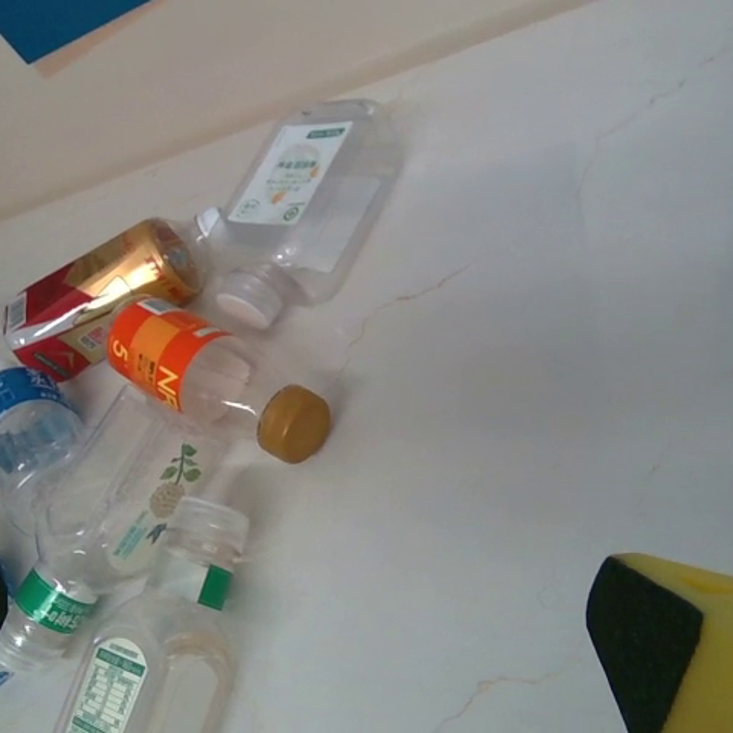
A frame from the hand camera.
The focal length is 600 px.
Starting your eye at the orange-label bottle @ [156, 339] in the image and moving it to the brown cap @ [295, 420], does your gaze move right or left?
Answer: Right
If the image were flipped left-to-right, on which side of the brown cap @ [295, 420] would the orange-label bottle @ [156, 339] be, left or right?
Answer: Right
